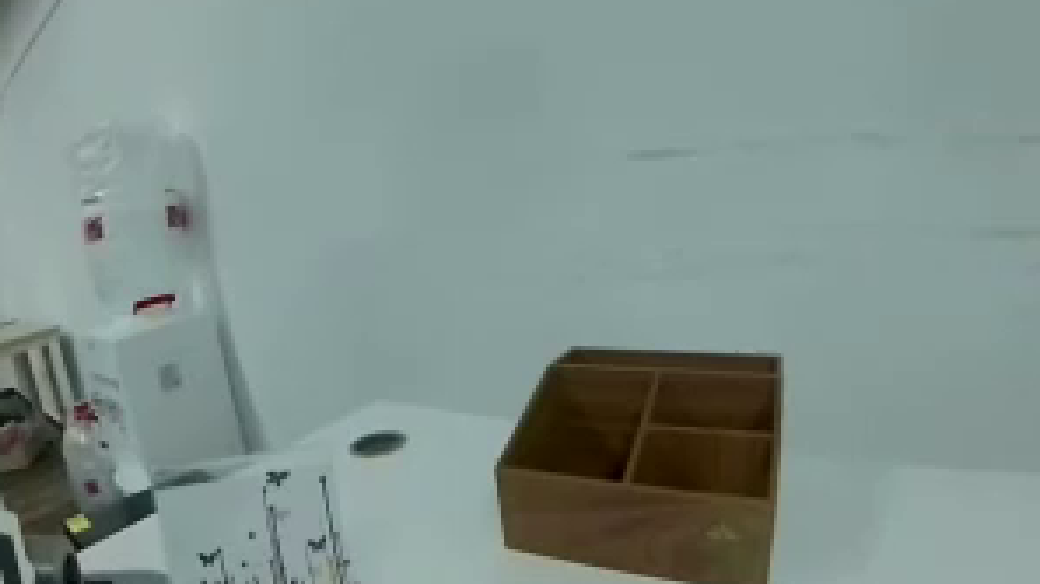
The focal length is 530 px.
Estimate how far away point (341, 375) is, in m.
1.041
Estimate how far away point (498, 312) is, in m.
0.820
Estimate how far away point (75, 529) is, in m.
0.817
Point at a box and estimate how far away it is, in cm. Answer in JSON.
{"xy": [639, 456], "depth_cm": 35.6}
